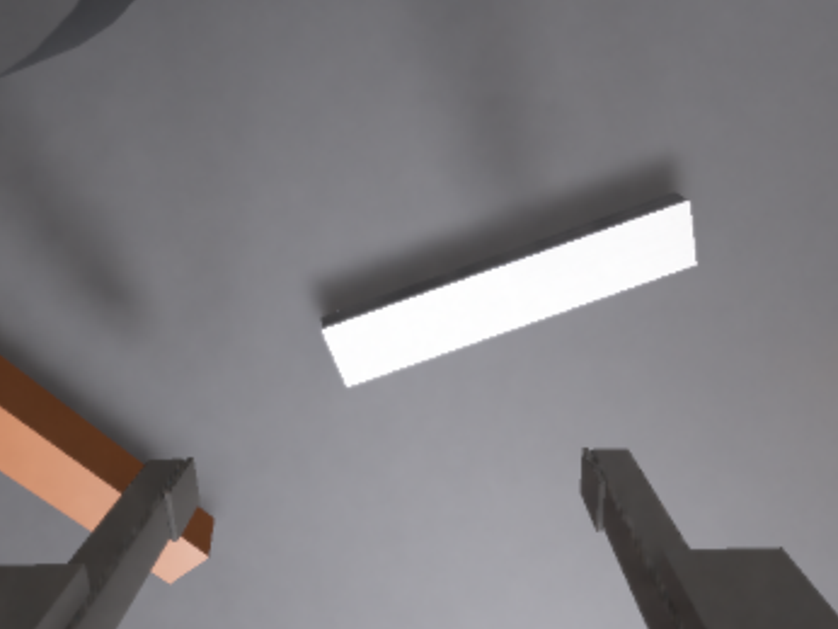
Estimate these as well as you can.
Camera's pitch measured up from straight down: 28°
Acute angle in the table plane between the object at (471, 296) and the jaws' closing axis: 16°
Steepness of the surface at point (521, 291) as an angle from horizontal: 0°
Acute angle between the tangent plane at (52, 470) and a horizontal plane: 0°
